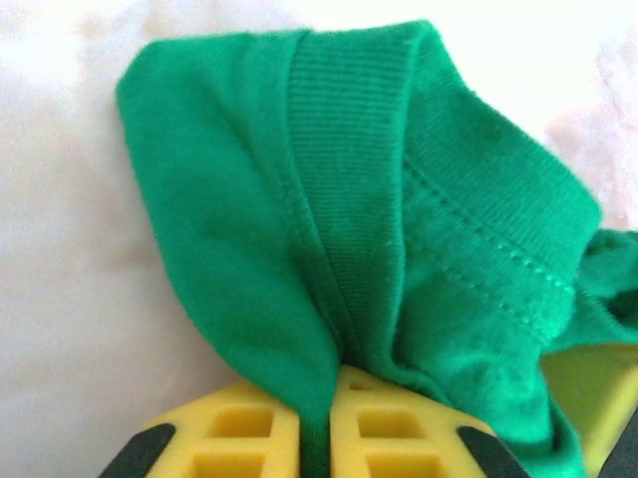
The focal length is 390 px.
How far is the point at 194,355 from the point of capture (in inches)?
3.29

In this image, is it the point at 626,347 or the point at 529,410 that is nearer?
the point at 529,410

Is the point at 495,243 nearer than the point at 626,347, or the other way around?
the point at 495,243

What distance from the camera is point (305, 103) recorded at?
0.207 feet

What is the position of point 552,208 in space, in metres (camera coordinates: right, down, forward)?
(0.040, -0.006, 0.064)

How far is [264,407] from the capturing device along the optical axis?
0.234ft

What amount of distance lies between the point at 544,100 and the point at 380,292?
133 millimetres

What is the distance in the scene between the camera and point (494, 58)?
135 millimetres

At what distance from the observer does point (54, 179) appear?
6.9cm

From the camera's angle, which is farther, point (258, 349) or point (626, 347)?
point (626, 347)

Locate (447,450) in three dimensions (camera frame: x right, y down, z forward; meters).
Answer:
(0.020, 0.031, 0.058)

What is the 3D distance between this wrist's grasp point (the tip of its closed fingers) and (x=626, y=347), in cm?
8.8

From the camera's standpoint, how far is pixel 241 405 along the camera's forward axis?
0.07 meters

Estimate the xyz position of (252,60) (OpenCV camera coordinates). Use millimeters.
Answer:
(-10, -31, 66)

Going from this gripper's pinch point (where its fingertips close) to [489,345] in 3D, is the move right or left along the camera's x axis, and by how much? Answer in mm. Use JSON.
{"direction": "right", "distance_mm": 31}

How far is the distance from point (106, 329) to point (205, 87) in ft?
0.16

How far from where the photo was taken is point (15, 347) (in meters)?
0.07

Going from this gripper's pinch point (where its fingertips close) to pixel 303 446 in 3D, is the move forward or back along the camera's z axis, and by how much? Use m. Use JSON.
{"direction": "back", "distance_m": 0.025}

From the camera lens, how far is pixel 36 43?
0.07m

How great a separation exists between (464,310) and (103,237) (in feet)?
0.22

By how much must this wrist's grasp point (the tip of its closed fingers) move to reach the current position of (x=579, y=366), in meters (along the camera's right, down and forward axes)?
(0.074, 0.001, 0.014)

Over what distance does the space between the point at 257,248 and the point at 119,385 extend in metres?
0.04

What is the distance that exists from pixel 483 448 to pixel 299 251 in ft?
0.14

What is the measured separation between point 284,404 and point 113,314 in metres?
0.04

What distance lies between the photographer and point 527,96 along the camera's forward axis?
0.15m
